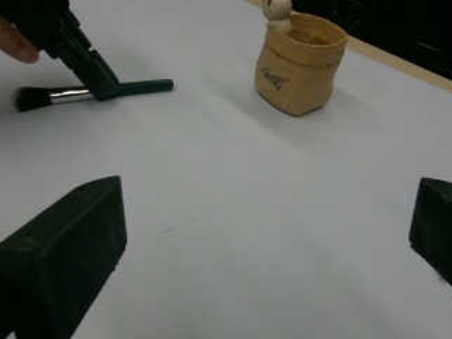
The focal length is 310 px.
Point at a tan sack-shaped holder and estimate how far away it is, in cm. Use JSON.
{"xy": [298, 62], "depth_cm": 27.7}
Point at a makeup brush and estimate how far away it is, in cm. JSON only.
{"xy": [34, 98], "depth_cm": 29.2}
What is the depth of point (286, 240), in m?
0.214
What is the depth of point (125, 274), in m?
0.187
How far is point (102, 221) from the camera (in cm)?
7.4
